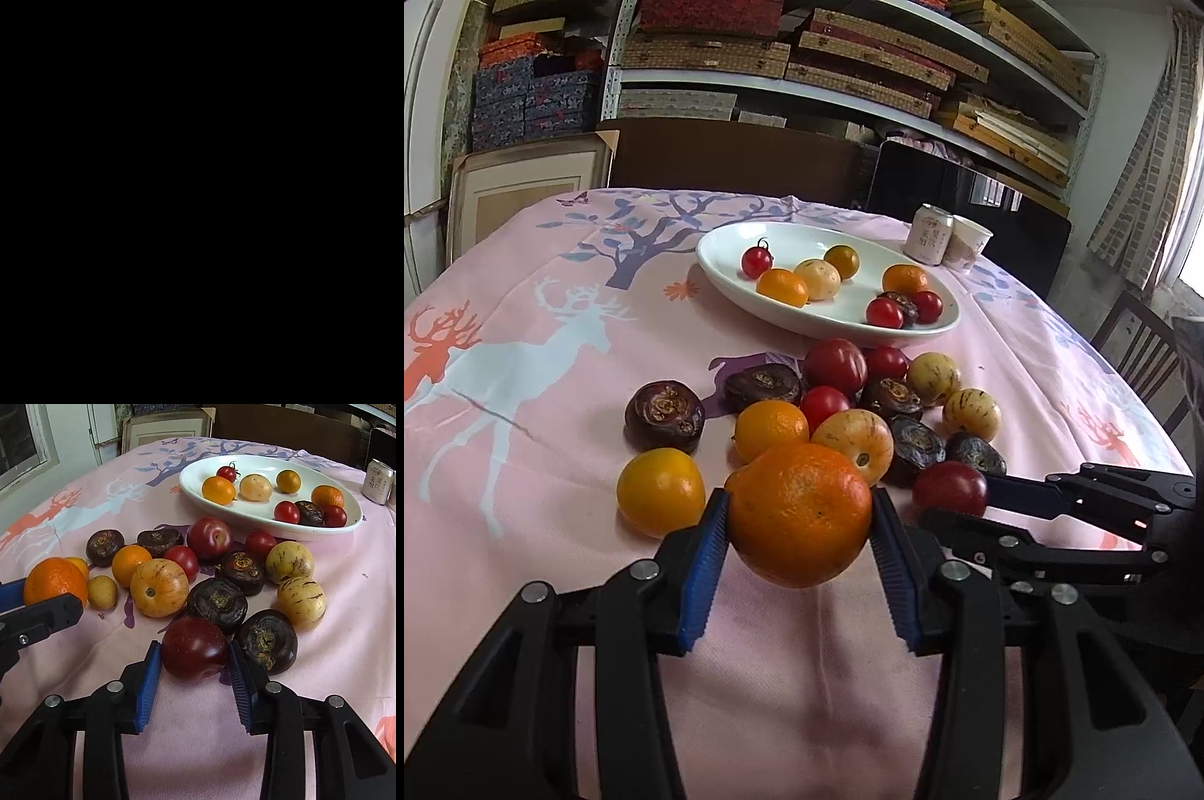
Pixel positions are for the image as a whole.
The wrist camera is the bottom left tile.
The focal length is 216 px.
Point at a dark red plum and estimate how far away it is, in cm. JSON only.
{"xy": [194, 651], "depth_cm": 11.1}
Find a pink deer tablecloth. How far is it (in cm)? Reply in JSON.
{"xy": [369, 598], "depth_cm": 16.0}
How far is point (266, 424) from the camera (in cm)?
84.8
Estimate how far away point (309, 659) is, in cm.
13.2
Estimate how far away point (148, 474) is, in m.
0.366
